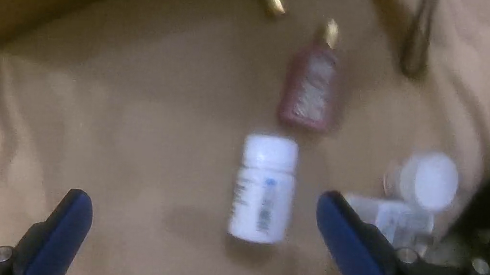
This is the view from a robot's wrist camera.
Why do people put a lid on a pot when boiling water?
A lid traps heat, so the water boils faster and uses less energy.
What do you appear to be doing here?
I seem to be lining up my open gripper to pick up a small white container.
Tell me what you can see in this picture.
A blurry view of a tan surface shows a small white container with a label, a reddish item with a shiny tip, and a few other objects, with two dark gripper fingers at the bottom.
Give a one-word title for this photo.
Reaching
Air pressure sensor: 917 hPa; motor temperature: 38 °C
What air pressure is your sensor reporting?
917 hPa
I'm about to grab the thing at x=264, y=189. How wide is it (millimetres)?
27 mm
